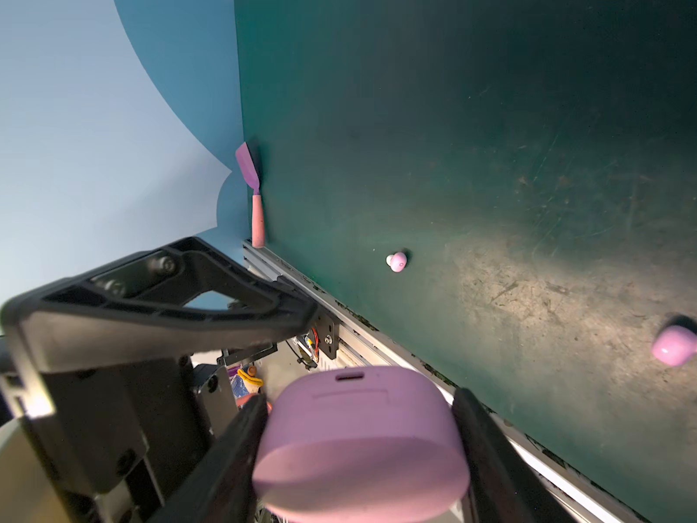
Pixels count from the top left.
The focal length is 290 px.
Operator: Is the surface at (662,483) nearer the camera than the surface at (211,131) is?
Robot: Yep.
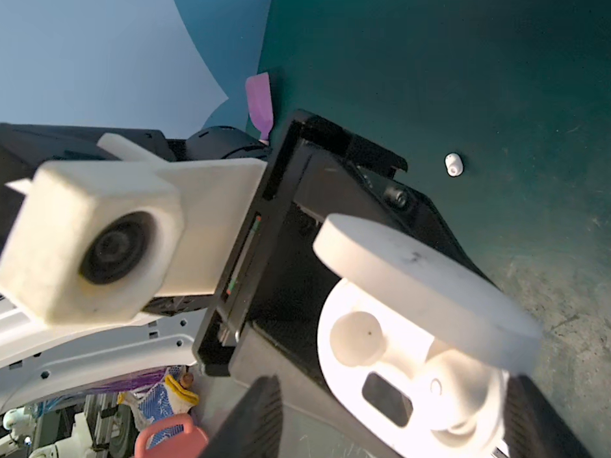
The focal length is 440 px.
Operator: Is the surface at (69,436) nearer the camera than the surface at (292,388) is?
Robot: Nope.
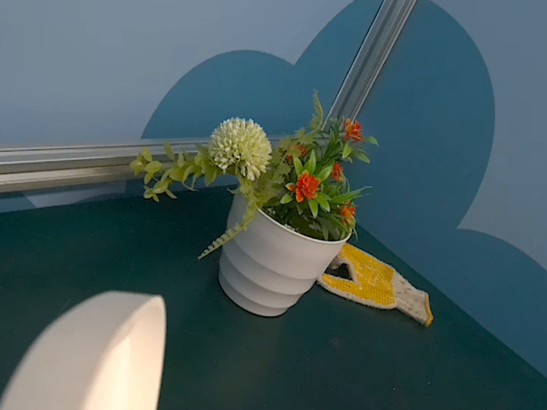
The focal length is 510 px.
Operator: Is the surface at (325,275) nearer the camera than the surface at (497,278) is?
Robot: Yep.
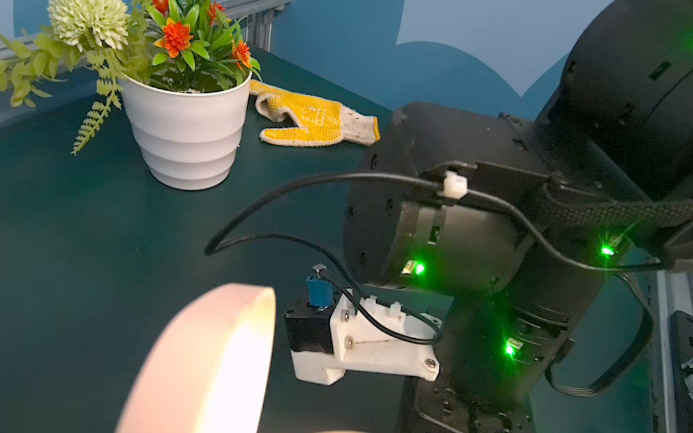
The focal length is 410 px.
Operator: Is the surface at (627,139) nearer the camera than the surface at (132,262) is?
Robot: Yep.
